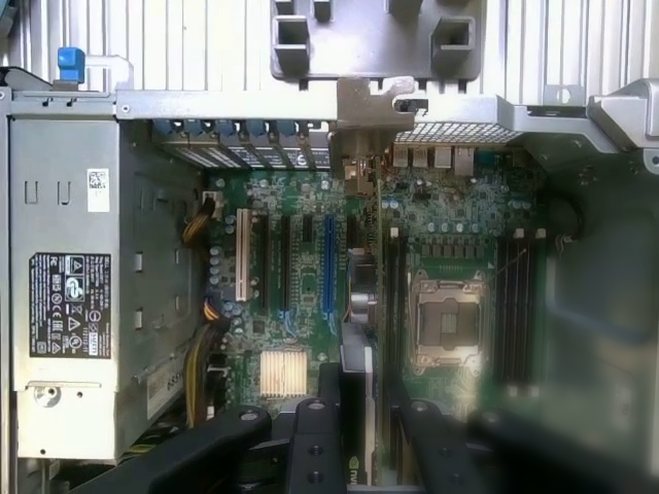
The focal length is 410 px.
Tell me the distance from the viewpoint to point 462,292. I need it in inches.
approx. 15.1 in
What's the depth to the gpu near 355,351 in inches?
approx. 5.8 in
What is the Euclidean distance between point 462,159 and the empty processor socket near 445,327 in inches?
approx. 6.2 in
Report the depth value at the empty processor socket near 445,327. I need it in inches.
approx. 15.2 in
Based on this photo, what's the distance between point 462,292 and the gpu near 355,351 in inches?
approx. 10.3 in
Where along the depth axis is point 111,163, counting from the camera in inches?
approx. 9.5 in
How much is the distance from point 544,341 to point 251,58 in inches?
approx. 15.5 in
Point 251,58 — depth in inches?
approx. 15.7 in
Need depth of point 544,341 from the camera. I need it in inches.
approx. 15.1 in
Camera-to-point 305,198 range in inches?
approx. 15.1 in
